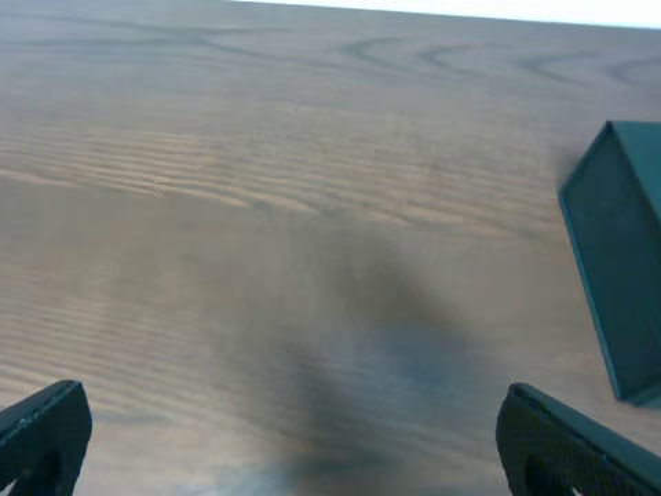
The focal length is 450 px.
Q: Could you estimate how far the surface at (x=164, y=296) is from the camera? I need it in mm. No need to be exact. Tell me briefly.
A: Its depth is about 320 mm.
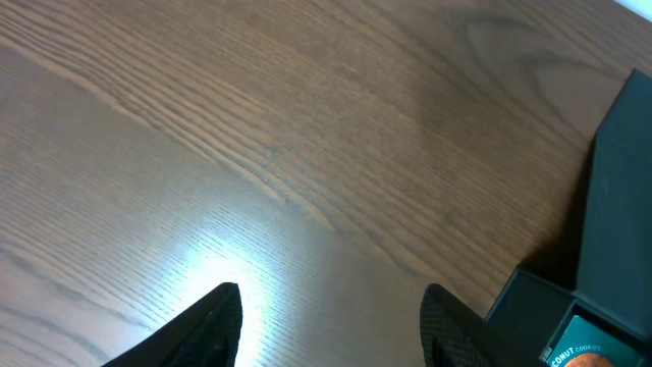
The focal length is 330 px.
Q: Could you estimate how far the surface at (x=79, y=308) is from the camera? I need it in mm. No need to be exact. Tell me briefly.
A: Its depth is about 347 mm.
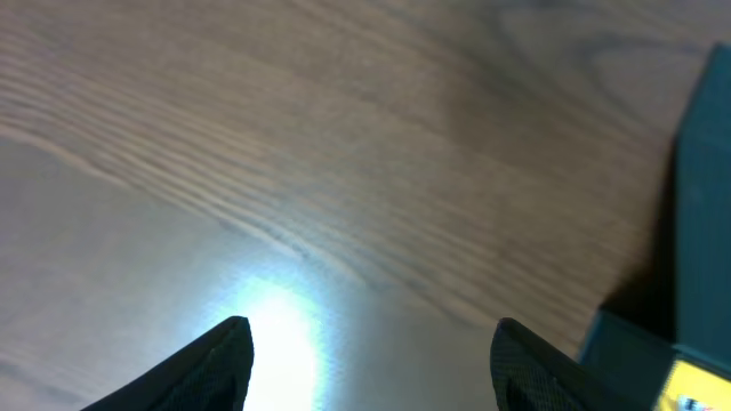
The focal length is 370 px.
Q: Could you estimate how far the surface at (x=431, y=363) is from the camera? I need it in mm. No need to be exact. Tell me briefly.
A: Its depth is about 318 mm.
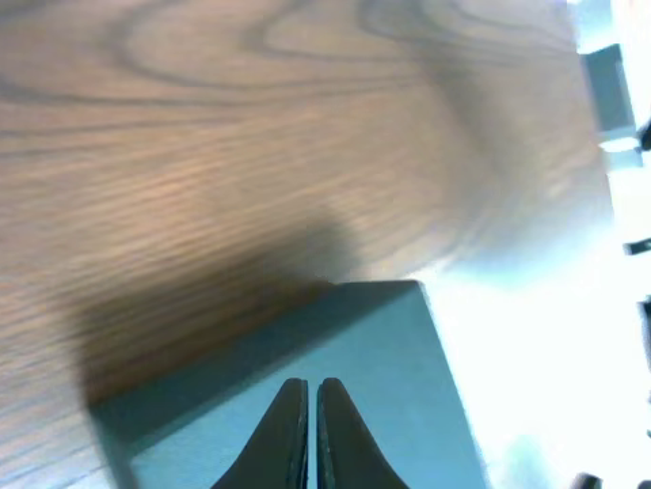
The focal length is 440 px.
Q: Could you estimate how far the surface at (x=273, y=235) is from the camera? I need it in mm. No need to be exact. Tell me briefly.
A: Its depth is about 327 mm.
